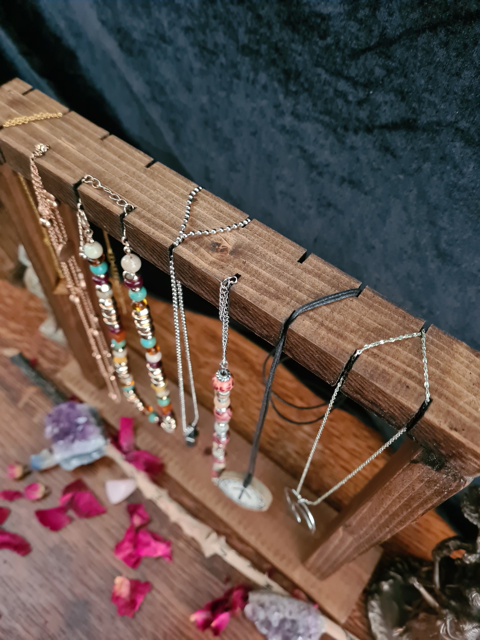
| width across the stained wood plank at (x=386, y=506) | 39 mm |
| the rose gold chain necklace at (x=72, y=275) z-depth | 492 mm |
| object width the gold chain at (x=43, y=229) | 2 mm |
